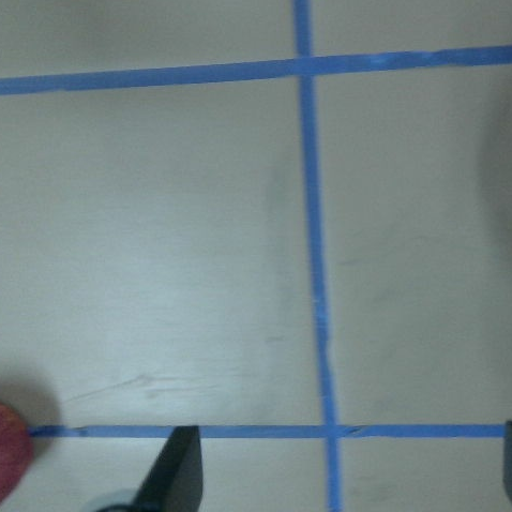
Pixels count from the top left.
Input: Where do I need to move, side to side and up and down, to be pointing at the maroon apple?
[A] 22.4 cm to the right and 8.8 cm down
[B] 22.4 cm to the left and 8.8 cm up
[C] 22.4 cm to the left and 8.8 cm down
[D] 22.4 cm to the right and 8.8 cm up
Output: [C]
Input: Still short of the maroon apple after the jaws advance 11 cm straight ahead?
[A] Yes
[B] No
Output: [A]
